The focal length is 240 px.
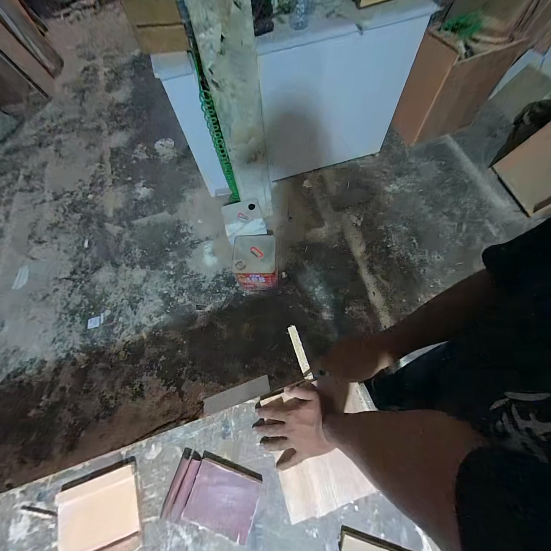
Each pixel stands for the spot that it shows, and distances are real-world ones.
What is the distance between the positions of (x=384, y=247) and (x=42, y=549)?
1.72 metres

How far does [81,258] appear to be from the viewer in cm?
170.7

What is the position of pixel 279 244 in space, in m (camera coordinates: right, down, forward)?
(0.023, -0.198, 1.576)

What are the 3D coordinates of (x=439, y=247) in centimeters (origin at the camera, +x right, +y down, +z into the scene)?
(103.5, -17.4, 153.9)

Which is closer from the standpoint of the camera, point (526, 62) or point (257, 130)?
point (257, 130)

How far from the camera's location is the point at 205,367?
1355mm

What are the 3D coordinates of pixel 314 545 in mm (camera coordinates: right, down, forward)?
(72, 492, 444)

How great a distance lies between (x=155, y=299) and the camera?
152.8cm

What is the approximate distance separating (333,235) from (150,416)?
4.775 ft

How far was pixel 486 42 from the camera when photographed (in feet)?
4.52

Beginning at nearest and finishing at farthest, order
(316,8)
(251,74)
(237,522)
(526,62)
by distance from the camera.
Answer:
(237,522) → (251,74) → (316,8) → (526,62)

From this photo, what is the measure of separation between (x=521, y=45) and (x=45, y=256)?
3323 mm

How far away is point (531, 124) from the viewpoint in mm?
1553

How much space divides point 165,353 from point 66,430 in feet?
1.87

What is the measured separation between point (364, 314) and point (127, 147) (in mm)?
2243

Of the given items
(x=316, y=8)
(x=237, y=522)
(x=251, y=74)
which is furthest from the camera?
(x=316, y=8)

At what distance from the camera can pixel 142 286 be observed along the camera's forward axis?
156.2cm

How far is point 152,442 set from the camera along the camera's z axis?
1.694 feet

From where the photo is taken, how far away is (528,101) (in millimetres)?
1758

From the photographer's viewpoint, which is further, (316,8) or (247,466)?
(316,8)

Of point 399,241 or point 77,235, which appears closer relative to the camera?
point 399,241

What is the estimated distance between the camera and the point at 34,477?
1.11 m

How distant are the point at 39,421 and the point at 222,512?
1417mm
